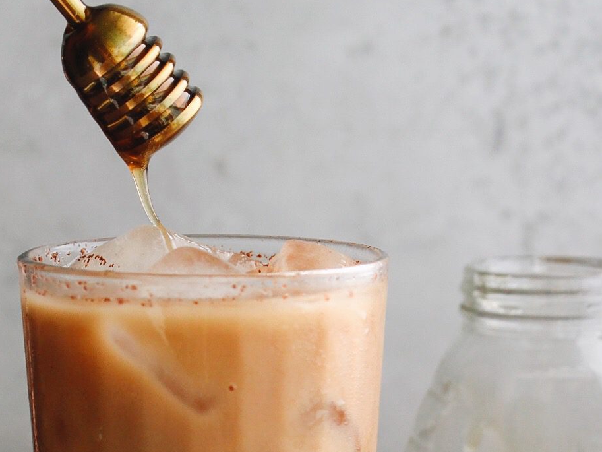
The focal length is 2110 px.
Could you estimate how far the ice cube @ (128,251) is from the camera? The ice cube @ (128,251) has a depth from the camera of 0.463 metres.
